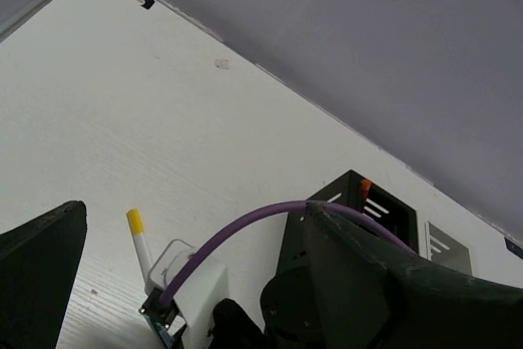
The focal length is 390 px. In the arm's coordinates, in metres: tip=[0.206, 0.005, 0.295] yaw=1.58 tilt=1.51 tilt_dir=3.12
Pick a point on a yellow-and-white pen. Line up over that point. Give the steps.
Yellow-and-white pen: at (132, 214)
Spot straight below the gripper: (51, 344)
Error right in the image ≈ 0.057 m
Error up in the image ≈ 0.145 m
Image right, in the arm's axes = (cos(yaw), sin(yaw)) = (cos(1.58), sin(1.58)) = (-0.009, 1.000)
Image up, in the arm's axes = (-sin(yaw), cos(yaw)) = (-1.000, -0.009)
Move = error right × image right + error up × image up = 0.057 × (-0.009, 1.000) + 0.145 × (-1.000, -0.009) = (-0.146, 0.056) m
Goal = tip + move = (0.206, 0.005) + (-0.146, 0.056) = (0.060, 0.061) m
Length of the move = √((-0.146)² + 0.056²) = 0.156 m
Lined up before moving (within 0.02 m)? 0.156 ≥ 0.02, so no
